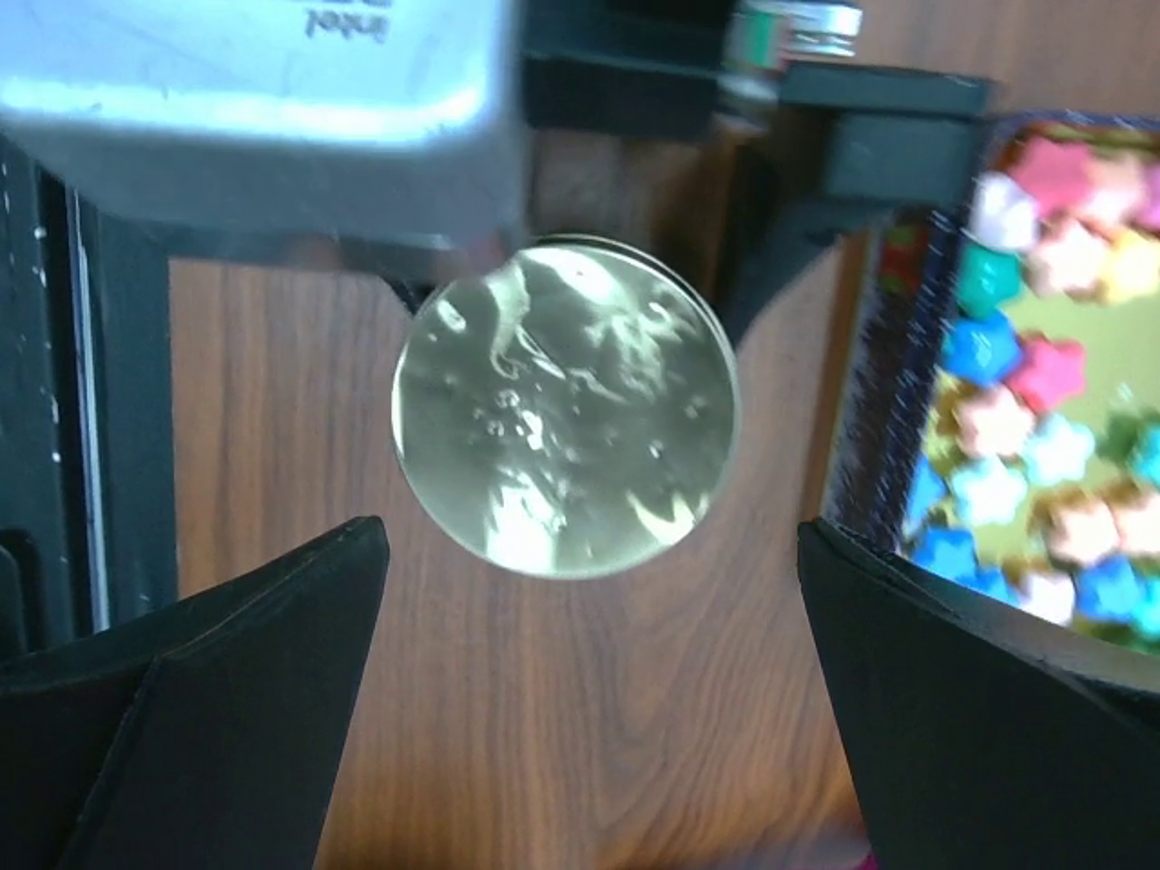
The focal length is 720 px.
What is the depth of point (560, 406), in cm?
16.8
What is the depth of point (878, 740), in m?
0.107
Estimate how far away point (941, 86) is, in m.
0.098
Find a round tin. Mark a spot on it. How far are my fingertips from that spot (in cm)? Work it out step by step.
Where the fingertips would meet: pixel (587, 532), depth ≈ 14.9 cm
Round tin: pixel (566, 397), depth ≈ 16.7 cm
Forward = object depth − fingertip depth = 16.7 − 14.9 = 1.8 cm
Right of the fingertips ≈ -0.5 cm
Down from the fingertips ≈ -2.9 cm
Distance = √(forward² + right² + down²) = √(1.8² + (-0.5)² + (-2.9)²) = 3.4 cm
